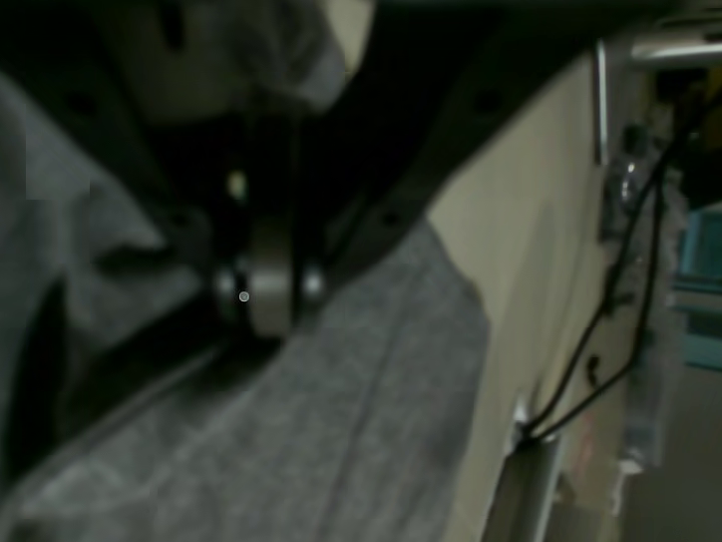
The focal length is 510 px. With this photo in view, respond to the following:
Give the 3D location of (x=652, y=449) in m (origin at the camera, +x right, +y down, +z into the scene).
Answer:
(0.492, 0.302, 1.034)

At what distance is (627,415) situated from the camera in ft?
3.435

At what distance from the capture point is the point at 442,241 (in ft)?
0.983

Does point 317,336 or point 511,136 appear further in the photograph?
point 511,136

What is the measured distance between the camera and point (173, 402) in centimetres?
14.2

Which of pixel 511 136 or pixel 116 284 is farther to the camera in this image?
pixel 511 136

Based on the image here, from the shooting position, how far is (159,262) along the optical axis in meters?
0.130

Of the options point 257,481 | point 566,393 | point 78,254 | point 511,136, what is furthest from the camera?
point 566,393

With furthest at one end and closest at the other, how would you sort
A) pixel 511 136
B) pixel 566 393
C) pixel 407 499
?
pixel 566 393, pixel 511 136, pixel 407 499

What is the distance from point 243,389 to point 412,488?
0.501 feet

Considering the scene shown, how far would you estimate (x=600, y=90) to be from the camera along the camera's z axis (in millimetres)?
612

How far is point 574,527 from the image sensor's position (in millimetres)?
528

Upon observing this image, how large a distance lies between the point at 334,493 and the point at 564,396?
1.502 ft

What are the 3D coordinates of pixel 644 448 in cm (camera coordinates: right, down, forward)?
(47.8, 30.1, 103.1)

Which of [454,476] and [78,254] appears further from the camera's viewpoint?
[454,476]

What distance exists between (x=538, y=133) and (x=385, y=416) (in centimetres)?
29.4

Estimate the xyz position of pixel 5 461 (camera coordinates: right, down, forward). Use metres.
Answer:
(-0.076, 0.041, 0.107)

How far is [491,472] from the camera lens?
0.416 meters

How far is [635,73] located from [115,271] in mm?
810

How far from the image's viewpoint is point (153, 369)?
0.436ft

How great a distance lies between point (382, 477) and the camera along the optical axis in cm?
25.9

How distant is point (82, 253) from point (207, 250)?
0.155ft

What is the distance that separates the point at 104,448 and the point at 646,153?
76.6 cm
